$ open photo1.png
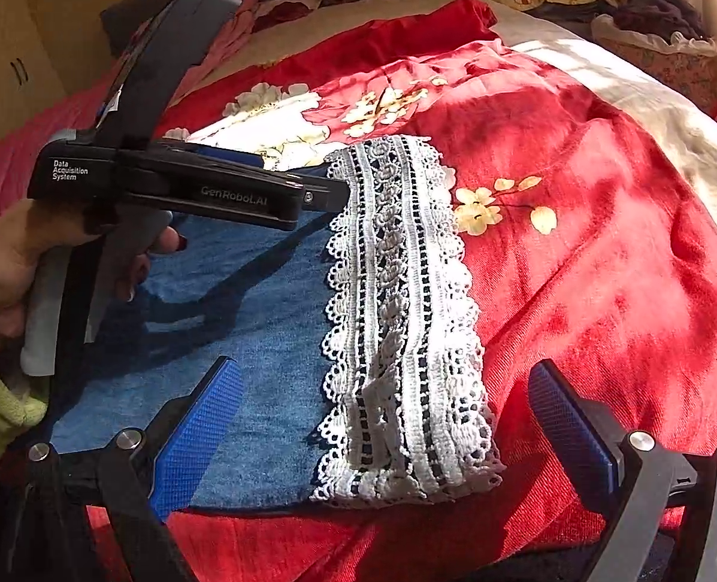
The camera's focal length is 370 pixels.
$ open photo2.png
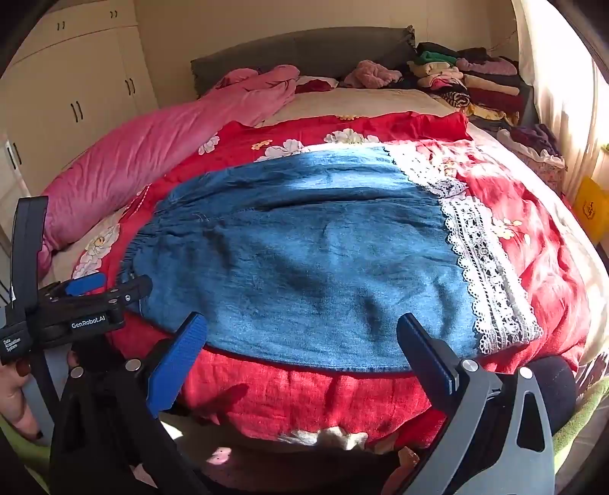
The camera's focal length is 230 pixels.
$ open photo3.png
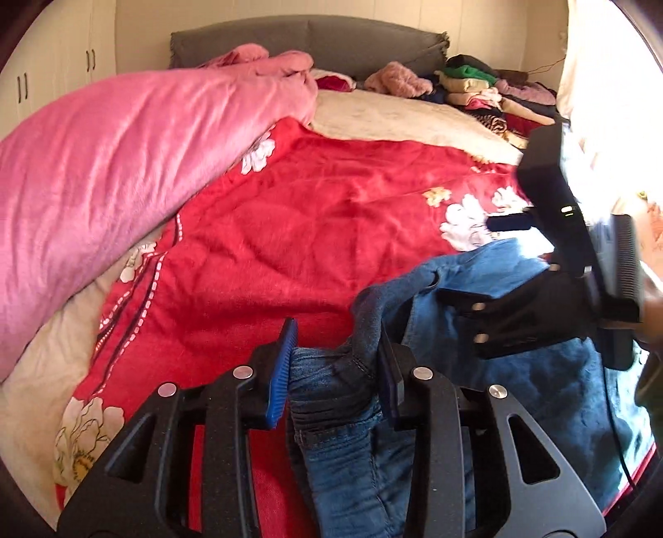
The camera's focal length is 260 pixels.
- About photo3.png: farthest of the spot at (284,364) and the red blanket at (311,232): red blanket at (311,232)
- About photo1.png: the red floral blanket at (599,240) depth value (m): 0.148
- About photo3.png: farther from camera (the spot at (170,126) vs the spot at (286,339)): spot at (170,126)
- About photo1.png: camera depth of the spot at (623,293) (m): 0.135
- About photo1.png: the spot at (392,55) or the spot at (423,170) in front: spot at (423,170)
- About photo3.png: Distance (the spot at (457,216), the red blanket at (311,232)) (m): 0.181
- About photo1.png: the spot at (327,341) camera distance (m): 0.164
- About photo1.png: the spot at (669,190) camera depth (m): 0.173
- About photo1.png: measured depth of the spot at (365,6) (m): 1.030
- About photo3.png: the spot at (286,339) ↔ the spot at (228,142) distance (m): 0.330
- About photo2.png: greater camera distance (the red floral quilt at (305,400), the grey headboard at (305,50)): grey headboard
